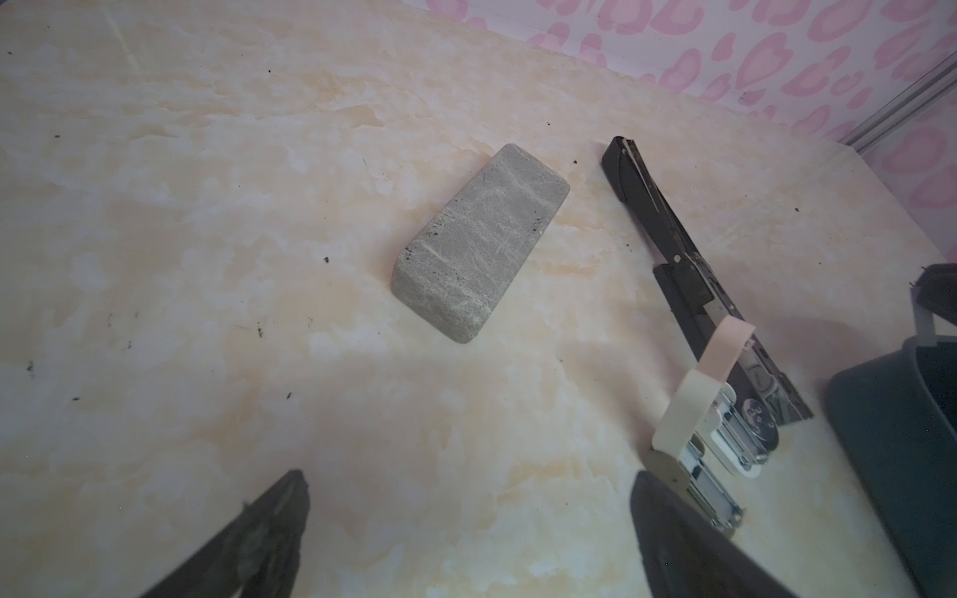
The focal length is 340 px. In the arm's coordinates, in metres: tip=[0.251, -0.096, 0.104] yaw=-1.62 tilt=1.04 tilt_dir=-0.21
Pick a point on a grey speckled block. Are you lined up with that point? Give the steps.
Grey speckled block: pixel (476, 243)
Spot straight below the gripper: (410, 505)
Gap right in the picture ≈ 0.026 m
Gap up in the picture ≈ 0.138 m
Picture right, in the arm's axes = (cos(yaw), sin(yaw)) = (cos(-1.62), sin(-1.62)) = (-0.049, -0.999)
Picture up, in the arm's axes = (-sin(yaw), cos(yaw)) = (0.999, -0.049)
Move = gap right * picture right + gap up * picture up = 0.026 * (-0.049, -0.999) + 0.138 * (0.999, -0.049) = (0.137, -0.033) m
New position = tip + move = (0.251, -0.096) + (0.137, -0.033) = (0.388, -0.129) m
Length of the move = sqrt(0.137^2 + (-0.033)^2) = 0.141 m
Lined up (within 0.02 m)? 0.141 >= 0.02, so no
